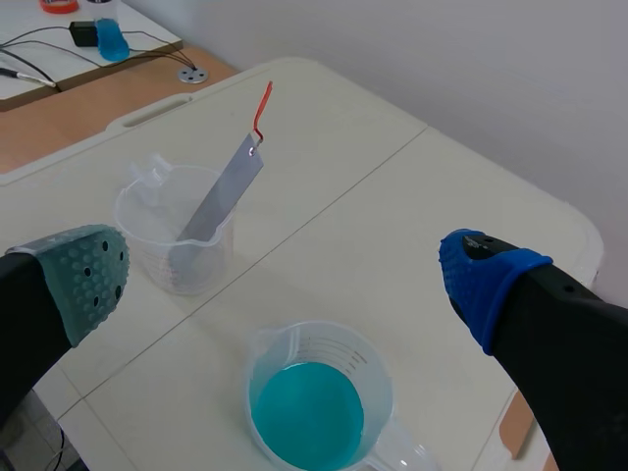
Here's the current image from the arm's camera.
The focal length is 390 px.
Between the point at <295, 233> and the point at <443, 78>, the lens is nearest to the point at <295, 233>.
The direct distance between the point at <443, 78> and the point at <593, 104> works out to 22 centimetres.
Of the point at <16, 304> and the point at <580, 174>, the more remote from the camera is the point at <580, 174>.
